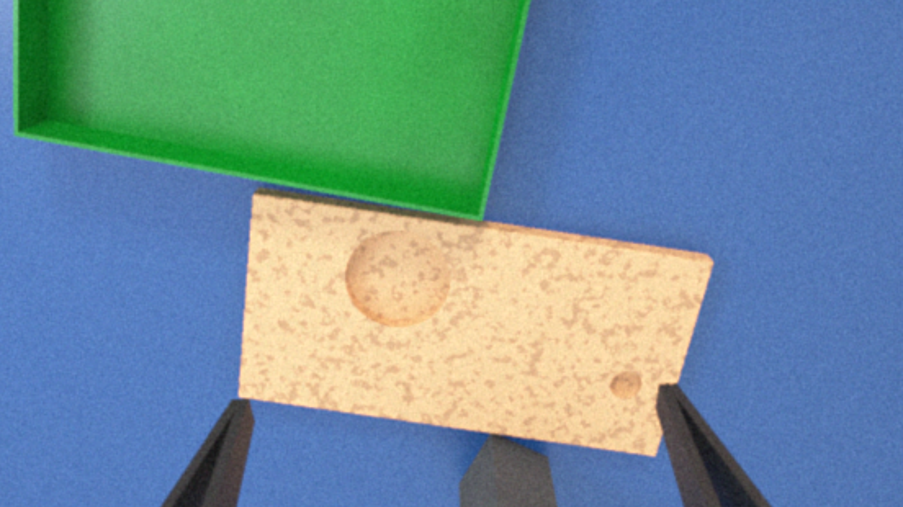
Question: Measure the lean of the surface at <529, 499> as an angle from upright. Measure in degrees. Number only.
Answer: 0

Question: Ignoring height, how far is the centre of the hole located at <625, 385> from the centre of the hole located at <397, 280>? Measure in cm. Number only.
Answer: 10

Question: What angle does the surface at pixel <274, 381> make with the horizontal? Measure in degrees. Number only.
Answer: 0

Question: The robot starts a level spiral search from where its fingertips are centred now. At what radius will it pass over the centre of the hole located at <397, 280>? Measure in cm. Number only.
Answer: 5

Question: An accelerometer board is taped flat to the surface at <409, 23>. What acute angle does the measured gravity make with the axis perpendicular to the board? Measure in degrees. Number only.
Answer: 0

